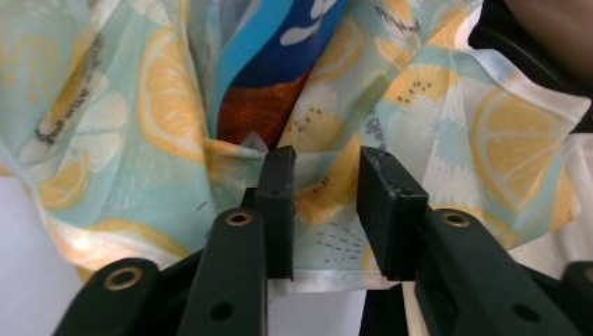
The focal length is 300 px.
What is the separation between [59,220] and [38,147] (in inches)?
1.11

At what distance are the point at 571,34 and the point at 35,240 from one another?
1.687 ft

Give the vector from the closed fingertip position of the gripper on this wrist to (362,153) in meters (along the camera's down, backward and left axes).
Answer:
(-0.007, 0.012, -0.012)

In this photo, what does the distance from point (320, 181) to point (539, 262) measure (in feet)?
0.652

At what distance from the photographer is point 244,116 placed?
0.428ft

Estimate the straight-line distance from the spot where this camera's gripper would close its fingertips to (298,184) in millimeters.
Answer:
11

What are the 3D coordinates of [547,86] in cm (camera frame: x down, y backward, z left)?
(-10.4, -38.2, -31.9)

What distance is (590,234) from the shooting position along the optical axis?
0.699 ft

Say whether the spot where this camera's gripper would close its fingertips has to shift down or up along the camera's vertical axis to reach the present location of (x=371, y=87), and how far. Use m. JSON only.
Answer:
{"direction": "up", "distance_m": 0.037}

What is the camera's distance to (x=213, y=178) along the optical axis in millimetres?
99

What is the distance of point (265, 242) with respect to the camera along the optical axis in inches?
2.62

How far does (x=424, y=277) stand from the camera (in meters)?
0.074

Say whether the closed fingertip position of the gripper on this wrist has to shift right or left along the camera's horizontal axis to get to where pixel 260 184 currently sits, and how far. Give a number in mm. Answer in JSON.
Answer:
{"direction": "left", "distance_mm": 19}

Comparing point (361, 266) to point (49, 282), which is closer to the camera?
point (361, 266)

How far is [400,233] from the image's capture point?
7.7cm

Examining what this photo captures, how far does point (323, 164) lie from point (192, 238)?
55 mm

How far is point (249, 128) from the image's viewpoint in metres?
0.137

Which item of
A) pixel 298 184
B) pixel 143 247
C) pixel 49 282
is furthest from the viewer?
pixel 49 282

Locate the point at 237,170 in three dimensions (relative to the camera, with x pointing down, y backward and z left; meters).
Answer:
(0.001, -0.103, 0.020)

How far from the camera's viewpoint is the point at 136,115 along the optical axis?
0.311 ft

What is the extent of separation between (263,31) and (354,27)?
6.2 centimetres

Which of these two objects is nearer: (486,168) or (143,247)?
(143,247)

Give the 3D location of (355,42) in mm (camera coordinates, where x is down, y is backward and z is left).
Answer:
(-54, -131, -26)

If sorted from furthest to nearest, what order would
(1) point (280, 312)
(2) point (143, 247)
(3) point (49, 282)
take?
(1) point (280, 312) → (3) point (49, 282) → (2) point (143, 247)

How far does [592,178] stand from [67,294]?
354mm

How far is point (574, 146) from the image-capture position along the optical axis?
26.5cm
